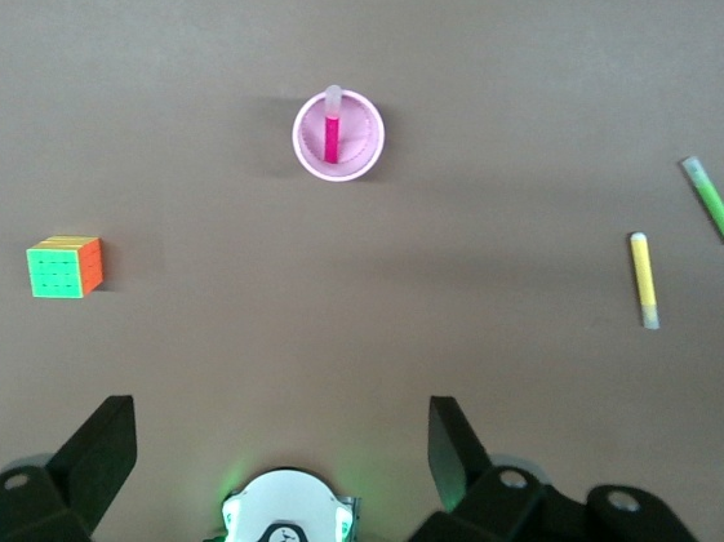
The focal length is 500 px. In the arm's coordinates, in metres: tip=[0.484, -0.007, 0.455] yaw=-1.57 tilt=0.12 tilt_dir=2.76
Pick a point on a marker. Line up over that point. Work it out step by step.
Marker: at (332, 132)
Where the gripper would land: (323, 213)
Gap right in the picture ≈ 0.013 m
Gap up in the picture ≈ 0.097 m
Picture right, in the arm's axes = (cos(yaw), sin(yaw)) = (cos(-1.57), sin(-1.57)) = (0.001, -1.000)
Picture up, in the arm's axes = (-sin(yaw), cos(yaw)) = (1.000, 0.001)
Move = gap right * picture right + gap up * picture up = 0.013 * (0.001, -1.000) + 0.097 * (1.000, 0.001) = (0.097, -0.013) m
Target = tip + move = (0.484, -0.007) + (0.097, -0.013) = (0.581, -0.020) m
Length of the move = sqrt(0.097^2 + (-0.013)^2) = 0.098 m
Already lined up (within 0.02 m)? 0.098 >= 0.02, so no
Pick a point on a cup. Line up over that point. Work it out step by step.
Cup: at (365, 158)
Where the gripper would land: (323, 213)
Gap right in the picture ≈ 0.048 m
Gap up in the picture ≈ 0.070 m
Picture right, in the arm's axes = (cos(yaw), sin(yaw)) = (cos(-1.57), sin(-1.57)) = (0.001, -1.000)
Picture up, in the arm's axes = (-sin(yaw), cos(yaw)) = (1.000, 0.001)
Move = gap right * picture right + gap up * picture up = 0.048 * (0.001, -1.000) + 0.070 * (1.000, 0.001) = (0.070, -0.048) m
Target = tip + move = (0.484, -0.007) + (0.070, -0.048) = (0.554, -0.055) m
Length of the move = sqrt(0.070^2 + (-0.048)^2) = 0.085 m
Already lined up (within 0.02 m)? 0.085 >= 0.02, so no
